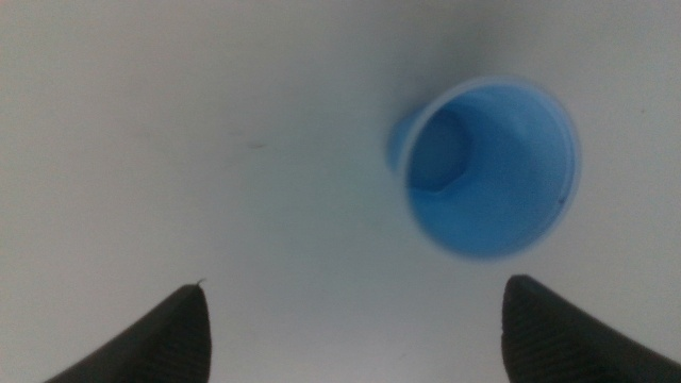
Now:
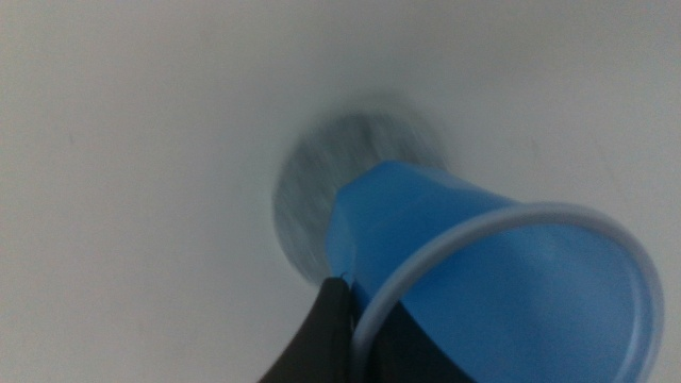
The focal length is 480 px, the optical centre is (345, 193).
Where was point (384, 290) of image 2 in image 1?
on the gripper
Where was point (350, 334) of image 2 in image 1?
on the gripper
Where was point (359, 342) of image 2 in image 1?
on the gripper
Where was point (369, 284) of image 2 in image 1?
on the gripper
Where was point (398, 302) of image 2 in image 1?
on the gripper
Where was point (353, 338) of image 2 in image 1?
on the gripper
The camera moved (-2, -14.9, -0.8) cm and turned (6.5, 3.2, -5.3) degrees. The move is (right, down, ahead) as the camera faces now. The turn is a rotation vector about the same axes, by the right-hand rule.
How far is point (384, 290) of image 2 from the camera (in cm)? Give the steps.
Same point in image 1: it moves with the camera, so can't triangulate
Depth ≈ 10.8 cm
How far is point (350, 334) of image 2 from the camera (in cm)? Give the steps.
Same point in image 1: it moves with the camera, so can't triangulate
Depth ≈ 9.7 cm
